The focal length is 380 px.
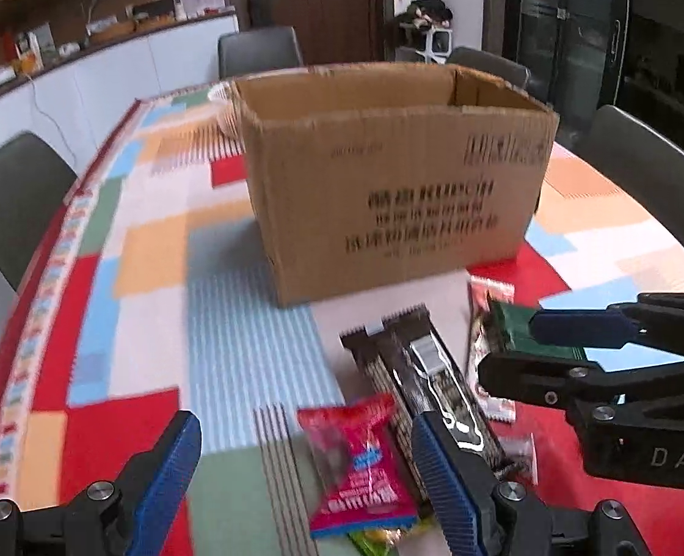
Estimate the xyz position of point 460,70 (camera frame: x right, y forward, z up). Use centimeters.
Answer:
(12.6, 33.4, 21.6)

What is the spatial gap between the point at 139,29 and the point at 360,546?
2.224 m

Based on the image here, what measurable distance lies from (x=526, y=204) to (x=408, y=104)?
0.154 metres

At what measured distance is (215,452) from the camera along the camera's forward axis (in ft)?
0.665

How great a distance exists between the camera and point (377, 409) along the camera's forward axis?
18.7cm

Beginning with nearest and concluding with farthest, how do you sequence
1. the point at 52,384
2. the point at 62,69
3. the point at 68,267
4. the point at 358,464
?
the point at 358,464 < the point at 52,384 < the point at 68,267 < the point at 62,69

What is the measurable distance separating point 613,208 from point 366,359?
47.0cm

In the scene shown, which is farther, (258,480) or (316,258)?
(316,258)

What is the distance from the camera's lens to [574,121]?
1400 mm

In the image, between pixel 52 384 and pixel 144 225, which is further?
pixel 144 225

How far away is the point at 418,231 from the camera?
0.275 metres

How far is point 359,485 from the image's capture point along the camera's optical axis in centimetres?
16.4

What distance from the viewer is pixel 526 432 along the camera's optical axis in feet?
0.688

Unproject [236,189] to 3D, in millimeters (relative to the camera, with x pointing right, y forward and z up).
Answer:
(-129, 445, 113)

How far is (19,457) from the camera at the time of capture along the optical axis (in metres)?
0.177

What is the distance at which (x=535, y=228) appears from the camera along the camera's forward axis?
38.5cm

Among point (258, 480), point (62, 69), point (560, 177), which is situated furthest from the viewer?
point (62, 69)

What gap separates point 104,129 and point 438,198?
2.062 metres

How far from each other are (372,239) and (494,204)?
0.347 feet

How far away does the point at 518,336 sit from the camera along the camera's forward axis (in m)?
0.245

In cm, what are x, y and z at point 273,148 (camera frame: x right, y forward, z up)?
(-3.7, 19.9, 7.3)

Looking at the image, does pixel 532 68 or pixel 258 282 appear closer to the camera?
pixel 258 282

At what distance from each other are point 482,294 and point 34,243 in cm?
82.9
